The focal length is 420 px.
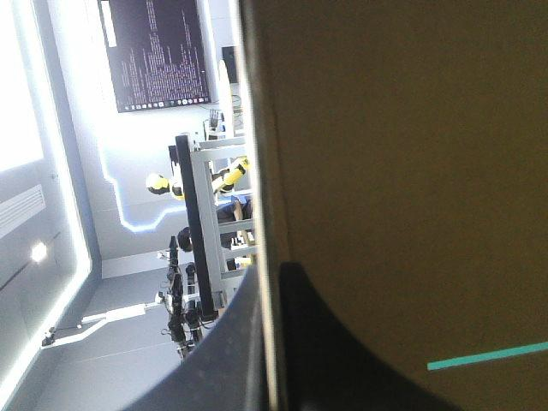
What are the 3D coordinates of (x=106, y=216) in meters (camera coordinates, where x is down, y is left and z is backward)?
(0.354, 1.825, -4.737)

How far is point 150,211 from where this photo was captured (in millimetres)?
4806

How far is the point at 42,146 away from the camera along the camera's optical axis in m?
4.074

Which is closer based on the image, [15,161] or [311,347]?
[311,347]

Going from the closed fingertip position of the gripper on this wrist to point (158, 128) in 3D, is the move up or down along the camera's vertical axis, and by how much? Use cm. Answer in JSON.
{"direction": "up", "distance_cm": 64.1}

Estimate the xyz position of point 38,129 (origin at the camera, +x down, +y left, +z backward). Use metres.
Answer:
(-0.520, 2.195, -4.053)

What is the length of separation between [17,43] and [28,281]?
2134 mm

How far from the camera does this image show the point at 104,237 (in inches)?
188.64

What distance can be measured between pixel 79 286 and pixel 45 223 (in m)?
0.749

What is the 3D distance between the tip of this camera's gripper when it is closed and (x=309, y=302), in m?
0.028

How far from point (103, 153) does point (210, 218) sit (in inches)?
126.91

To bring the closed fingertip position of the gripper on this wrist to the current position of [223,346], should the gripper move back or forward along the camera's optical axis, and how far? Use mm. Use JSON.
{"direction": "back", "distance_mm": 42}

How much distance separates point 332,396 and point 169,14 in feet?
15.880

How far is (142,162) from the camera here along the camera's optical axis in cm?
468.2

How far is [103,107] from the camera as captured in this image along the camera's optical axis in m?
4.510

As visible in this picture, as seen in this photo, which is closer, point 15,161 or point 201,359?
point 201,359

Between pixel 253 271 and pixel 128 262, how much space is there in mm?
5075

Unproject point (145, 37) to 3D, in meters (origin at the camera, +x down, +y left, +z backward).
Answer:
(-1.537, 1.307, -4.444)

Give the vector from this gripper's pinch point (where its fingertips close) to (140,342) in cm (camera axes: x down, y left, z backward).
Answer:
(134.5, 112.6, -358.0)

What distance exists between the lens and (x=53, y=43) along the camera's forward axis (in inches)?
168.78

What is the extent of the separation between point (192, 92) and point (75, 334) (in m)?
2.798

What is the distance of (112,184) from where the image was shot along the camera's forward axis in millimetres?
4679

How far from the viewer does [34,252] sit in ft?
12.262

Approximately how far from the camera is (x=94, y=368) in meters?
3.493

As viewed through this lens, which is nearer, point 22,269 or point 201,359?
point 201,359
